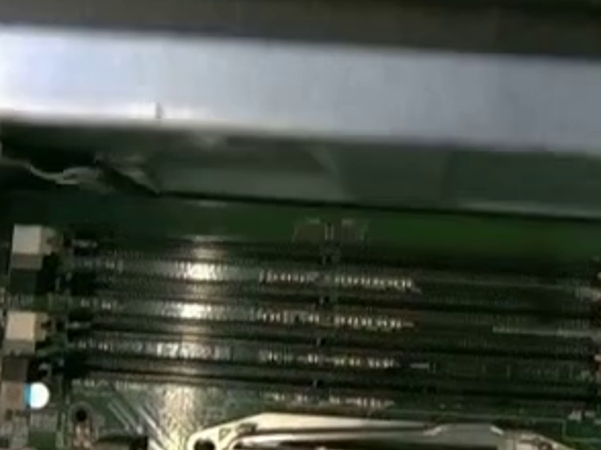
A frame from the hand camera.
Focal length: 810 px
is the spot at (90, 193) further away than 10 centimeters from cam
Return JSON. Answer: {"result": true}
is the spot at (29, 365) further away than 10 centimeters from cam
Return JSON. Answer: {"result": true}
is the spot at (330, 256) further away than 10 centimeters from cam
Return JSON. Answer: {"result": true}
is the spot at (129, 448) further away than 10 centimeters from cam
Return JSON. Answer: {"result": true}
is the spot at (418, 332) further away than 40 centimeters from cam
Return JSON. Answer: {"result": false}
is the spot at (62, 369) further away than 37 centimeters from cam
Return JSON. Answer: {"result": false}
